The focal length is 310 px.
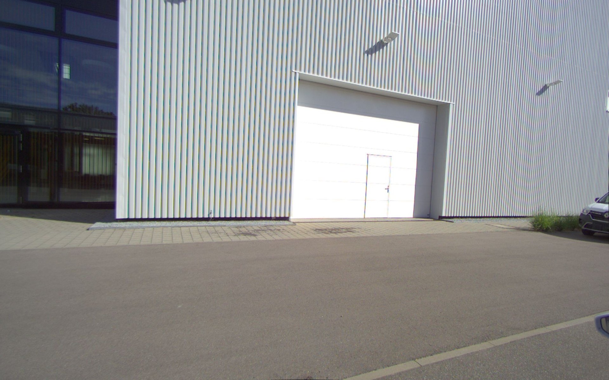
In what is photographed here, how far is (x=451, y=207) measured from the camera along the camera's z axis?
41.1 ft

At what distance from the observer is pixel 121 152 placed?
25.1 ft

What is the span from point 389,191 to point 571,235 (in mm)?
5750

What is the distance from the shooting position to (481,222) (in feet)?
38.2

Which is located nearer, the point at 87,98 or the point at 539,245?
the point at 539,245

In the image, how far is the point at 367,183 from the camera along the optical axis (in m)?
11.5

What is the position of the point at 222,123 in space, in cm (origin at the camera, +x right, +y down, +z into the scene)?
(-231, -183, 861)

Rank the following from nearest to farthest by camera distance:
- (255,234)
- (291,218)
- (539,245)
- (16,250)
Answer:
1. (16,250)
2. (255,234)
3. (539,245)
4. (291,218)

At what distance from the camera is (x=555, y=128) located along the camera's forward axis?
49.6 ft

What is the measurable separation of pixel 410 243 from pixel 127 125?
7.40m

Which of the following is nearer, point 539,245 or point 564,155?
point 539,245

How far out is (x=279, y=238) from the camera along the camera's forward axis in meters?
7.02

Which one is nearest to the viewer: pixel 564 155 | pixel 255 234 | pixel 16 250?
pixel 16 250

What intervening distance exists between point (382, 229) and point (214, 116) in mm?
5611

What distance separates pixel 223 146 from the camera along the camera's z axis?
8661 mm

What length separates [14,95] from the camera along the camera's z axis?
9.72 m

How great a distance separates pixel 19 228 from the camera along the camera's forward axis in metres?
6.49

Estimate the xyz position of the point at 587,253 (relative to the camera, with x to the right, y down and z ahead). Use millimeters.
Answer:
(6716, 1413, 7461)

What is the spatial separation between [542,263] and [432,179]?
6.62 m

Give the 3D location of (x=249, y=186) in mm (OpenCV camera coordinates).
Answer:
(-1663, -148, 9052)

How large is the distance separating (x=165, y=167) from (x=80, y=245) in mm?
3009

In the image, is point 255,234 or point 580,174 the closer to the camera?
point 255,234

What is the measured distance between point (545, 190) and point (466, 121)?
632 cm
